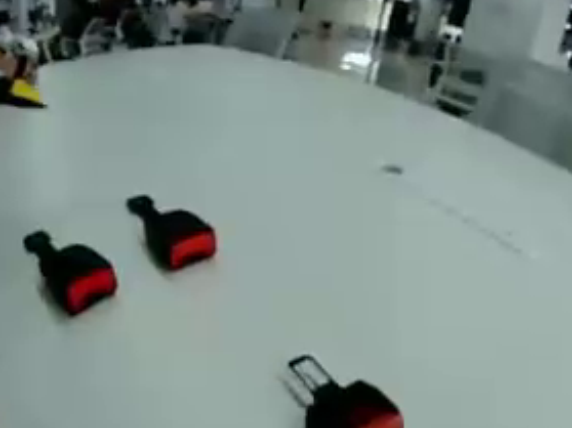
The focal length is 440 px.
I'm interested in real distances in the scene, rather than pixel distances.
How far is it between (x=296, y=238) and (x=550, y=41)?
197.35 inches

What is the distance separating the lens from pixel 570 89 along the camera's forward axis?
1037 mm

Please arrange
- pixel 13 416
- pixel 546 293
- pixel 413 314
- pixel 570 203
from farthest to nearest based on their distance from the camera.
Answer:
pixel 570 203 > pixel 546 293 > pixel 413 314 > pixel 13 416

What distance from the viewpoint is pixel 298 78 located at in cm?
143.3

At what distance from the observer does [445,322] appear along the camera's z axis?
0.357m

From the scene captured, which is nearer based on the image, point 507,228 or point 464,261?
point 464,261

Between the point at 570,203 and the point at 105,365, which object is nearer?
the point at 105,365

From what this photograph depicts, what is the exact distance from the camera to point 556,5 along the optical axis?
12.374 feet

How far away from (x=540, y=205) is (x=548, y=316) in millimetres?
355

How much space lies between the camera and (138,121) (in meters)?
0.843

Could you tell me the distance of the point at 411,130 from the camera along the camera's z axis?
3.209 ft

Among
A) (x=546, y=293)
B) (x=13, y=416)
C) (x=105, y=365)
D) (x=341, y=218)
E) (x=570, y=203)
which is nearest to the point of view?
(x=13, y=416)

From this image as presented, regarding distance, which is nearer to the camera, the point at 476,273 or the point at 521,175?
the point at 476,273

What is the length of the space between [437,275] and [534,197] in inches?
16.36

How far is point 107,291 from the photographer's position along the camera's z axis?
0.338 meters

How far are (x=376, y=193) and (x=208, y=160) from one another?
0.826 feet

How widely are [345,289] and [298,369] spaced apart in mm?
114

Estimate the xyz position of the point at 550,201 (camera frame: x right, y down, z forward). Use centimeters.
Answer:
(48.6, -4.8, 70.6)

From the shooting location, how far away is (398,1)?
542.7 cm

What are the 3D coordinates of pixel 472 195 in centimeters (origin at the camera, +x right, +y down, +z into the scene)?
(29.3, -4.0, 65.0)

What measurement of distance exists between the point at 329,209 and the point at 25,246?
355mm

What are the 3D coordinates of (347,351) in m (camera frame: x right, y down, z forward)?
(0.047, 0.104, 0.316)

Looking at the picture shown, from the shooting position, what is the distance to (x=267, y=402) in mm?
266
